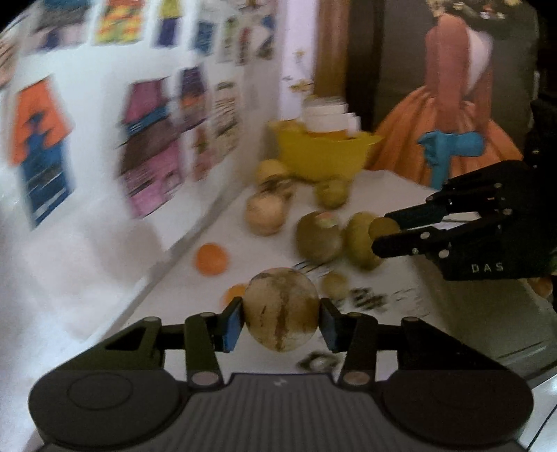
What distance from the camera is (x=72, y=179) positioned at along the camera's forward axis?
0.119m

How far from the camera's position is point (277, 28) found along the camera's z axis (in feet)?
1.268

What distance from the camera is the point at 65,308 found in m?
0.116

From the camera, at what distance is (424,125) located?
26.09 inches

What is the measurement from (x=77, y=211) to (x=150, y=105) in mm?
100

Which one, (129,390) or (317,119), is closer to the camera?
(129,390)

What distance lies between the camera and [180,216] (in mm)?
242

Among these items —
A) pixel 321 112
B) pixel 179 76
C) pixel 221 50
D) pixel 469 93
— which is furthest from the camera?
pixel 469 93

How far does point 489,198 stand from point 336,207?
0.258 metres

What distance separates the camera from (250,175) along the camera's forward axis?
0.433m

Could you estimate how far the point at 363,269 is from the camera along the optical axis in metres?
0.281

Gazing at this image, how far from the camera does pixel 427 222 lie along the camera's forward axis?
0.200m

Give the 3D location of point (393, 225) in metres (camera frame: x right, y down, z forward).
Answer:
(0.092, -0.013, 0.196)

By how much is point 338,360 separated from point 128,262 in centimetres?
18.1

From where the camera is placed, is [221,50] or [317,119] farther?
[317,119]

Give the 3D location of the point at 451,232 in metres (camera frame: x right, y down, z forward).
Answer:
(0.103, -0.005, 0.132)

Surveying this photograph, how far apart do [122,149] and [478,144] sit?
94.2cm

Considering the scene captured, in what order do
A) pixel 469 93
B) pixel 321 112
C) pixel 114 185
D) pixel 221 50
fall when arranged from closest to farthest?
pixel 114 185
pixel 221 50
pixel 321 112
pixel 469 93

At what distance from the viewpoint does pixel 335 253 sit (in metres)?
0.269

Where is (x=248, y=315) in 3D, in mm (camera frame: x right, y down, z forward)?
(-17, 41, 138)

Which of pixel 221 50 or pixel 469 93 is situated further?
pixel 469 93

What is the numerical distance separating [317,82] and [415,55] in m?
0.383

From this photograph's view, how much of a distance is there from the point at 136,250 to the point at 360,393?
0.193 m
